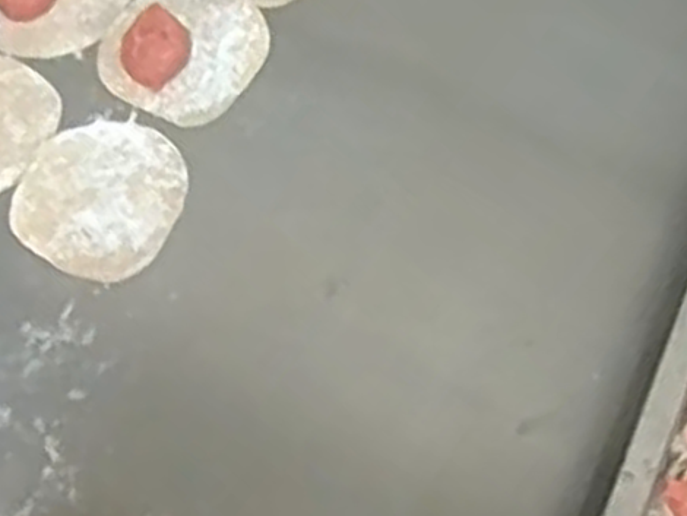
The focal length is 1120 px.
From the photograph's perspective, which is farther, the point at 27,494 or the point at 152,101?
the point at 152,101

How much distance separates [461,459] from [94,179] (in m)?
0.222

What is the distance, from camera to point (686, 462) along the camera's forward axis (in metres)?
0.495

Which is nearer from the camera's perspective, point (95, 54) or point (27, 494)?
point (27, 494)

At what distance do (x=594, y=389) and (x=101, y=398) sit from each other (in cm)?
22.8

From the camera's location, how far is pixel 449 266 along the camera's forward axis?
0.551 meters

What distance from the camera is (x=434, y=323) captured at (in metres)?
0.542

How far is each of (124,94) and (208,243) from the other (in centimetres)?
9.3

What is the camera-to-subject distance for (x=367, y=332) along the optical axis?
540 millimetres

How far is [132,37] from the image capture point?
1.839ft

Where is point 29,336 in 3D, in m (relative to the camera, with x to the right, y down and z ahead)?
(-0.147, 0.037, 0.524)

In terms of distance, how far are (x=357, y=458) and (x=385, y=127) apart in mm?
167

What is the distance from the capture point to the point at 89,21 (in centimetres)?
58.3

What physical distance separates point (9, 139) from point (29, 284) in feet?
0.259

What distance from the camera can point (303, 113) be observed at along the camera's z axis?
22.68 inches

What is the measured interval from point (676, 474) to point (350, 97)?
0.238m

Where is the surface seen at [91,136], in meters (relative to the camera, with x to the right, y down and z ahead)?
(-0.128, -0.061, 0.561)

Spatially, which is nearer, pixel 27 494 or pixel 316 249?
pixel 27 494

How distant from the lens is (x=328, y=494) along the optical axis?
1.698 ft

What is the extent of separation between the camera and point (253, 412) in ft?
1.722

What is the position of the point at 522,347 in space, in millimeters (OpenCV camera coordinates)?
(84, 41, 541)
